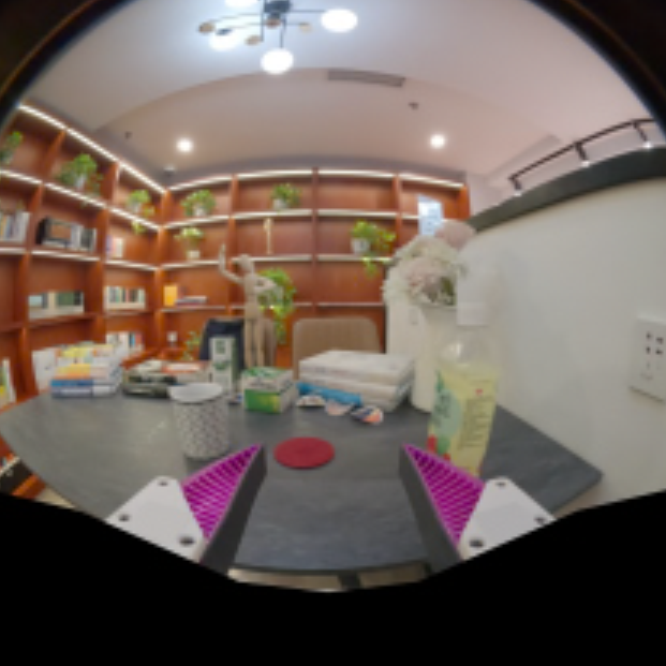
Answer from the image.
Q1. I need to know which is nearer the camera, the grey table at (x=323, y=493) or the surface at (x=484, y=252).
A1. The grey table at (x=323, y=493) sits closer.

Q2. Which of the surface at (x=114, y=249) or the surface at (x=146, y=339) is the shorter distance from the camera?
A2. That's the surface at (x=114, y=249).

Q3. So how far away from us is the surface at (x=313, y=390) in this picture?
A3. The surface at (x=313, y=390) sits about 61.5 cm away.

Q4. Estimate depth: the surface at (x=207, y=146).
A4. It's about 194.7 cm away.

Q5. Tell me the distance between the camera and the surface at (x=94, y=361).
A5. Roughly 54.9 cm.

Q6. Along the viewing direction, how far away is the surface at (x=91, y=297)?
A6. About 156.7 cm.

